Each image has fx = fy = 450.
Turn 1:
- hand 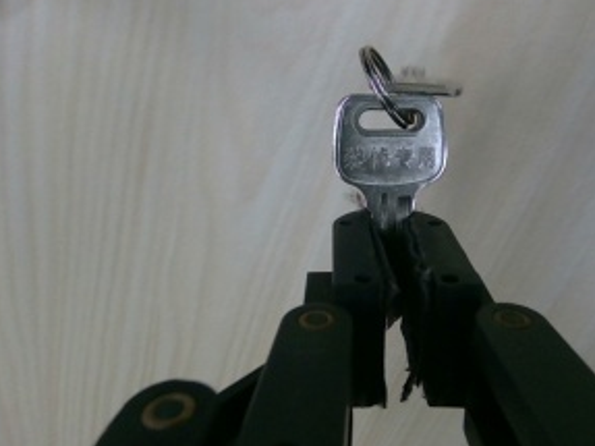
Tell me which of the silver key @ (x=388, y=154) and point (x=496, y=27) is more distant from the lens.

point (x=496, y=27)

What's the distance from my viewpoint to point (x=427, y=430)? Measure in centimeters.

20.9 cm

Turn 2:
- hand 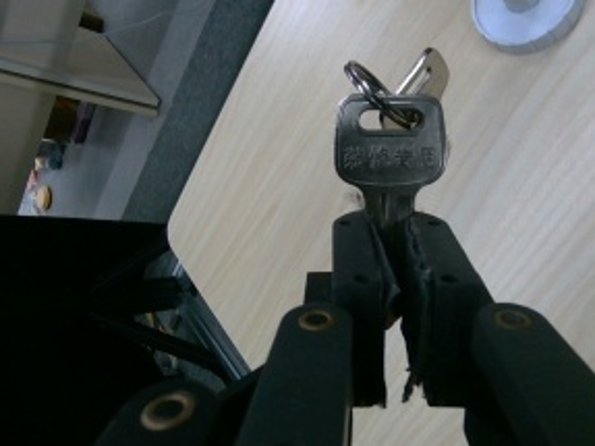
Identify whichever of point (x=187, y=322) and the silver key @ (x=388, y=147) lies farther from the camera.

point (x=187, y=322)

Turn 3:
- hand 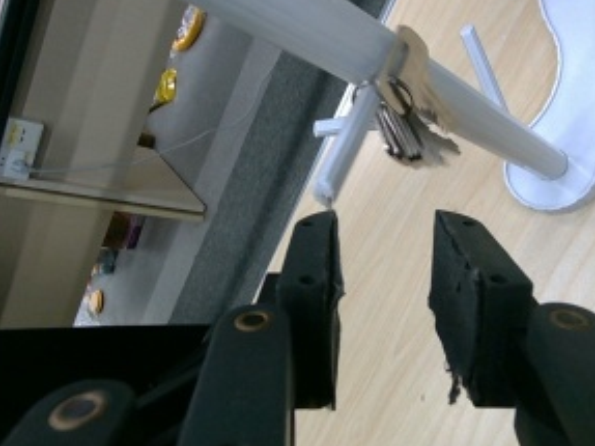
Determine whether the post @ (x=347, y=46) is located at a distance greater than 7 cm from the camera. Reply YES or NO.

YES

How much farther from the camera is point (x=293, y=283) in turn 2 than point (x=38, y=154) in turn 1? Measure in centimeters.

13.8 cm

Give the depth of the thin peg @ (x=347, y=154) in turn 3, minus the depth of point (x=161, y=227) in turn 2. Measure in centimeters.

-141.4 cm

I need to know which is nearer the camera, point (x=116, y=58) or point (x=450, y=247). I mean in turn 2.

point (x=450, y=247)

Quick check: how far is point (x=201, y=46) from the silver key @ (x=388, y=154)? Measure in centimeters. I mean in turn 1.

12.5 cm

